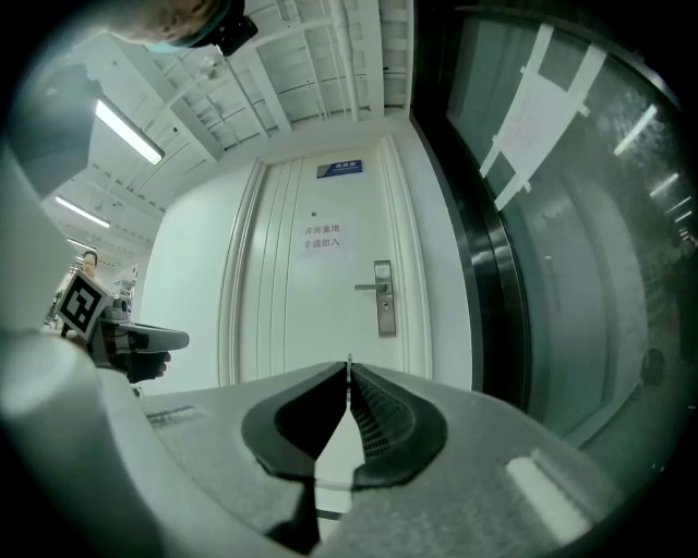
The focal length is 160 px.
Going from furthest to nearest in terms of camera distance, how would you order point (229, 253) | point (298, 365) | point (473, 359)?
1. point (229, 253)
2. point (298, 365)
3. point (473, 359)

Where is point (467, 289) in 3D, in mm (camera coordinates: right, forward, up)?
(493, 607, -46)

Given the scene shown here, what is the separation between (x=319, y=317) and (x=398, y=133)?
1.343 m

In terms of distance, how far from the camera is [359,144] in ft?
3.122

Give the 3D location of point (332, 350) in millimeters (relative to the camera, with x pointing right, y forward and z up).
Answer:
(-79, 683, -315)

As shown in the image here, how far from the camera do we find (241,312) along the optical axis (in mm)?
808

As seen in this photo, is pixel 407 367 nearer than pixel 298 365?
Yes

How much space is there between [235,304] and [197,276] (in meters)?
0.431

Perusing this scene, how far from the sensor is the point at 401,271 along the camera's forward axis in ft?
2.230

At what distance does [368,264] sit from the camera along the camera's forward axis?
751 millimetres

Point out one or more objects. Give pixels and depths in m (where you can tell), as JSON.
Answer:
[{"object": "lock", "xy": [383, 298], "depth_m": 0.693}, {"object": "key", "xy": [349, 360]}]

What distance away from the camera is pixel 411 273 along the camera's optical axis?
660 mm

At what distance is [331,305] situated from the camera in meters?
0.733

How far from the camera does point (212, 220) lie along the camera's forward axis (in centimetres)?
98.8

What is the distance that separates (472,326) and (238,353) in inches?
44.66

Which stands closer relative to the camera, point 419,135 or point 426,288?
point 426,288

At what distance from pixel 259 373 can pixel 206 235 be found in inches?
40.01

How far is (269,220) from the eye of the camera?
3.045 feet
